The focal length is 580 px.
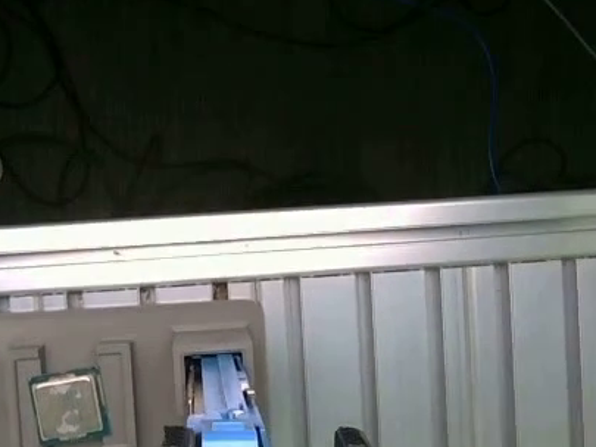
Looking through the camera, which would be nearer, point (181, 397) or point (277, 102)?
point (181, 397)

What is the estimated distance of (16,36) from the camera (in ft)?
3.58

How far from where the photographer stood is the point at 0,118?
1.09 metres

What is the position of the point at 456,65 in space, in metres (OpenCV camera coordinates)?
(0.322, -0.324, 1.233)

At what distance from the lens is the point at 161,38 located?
113.6cm

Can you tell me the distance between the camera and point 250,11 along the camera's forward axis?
1163 millimetres

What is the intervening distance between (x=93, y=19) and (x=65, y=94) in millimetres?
159

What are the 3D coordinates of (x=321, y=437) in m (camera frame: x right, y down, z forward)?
(0.013, 0.121, 0.330)

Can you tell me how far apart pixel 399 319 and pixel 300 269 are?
63 millimetres

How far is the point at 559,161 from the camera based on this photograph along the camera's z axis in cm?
127.1

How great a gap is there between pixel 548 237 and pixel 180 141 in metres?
0.90

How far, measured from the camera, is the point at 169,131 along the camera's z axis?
1.14m

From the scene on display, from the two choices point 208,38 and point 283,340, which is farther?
point 208,38

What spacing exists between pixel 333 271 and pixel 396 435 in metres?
0.10

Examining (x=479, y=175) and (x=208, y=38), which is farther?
(x=479, y=175)

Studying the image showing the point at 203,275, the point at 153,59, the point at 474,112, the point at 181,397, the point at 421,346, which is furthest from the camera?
the point at 474,112

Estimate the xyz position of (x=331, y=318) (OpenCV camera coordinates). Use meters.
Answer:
(0.018, 0.053, 0.330)

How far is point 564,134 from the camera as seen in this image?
1.27 meters

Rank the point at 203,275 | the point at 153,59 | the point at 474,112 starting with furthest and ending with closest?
the point at 474,112 → the point at 153,59 → the point at 203,275

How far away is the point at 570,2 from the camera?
1.26 meters

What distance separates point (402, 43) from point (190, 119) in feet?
1.50

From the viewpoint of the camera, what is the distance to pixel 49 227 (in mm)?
303

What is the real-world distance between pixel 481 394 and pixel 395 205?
0.12 meters
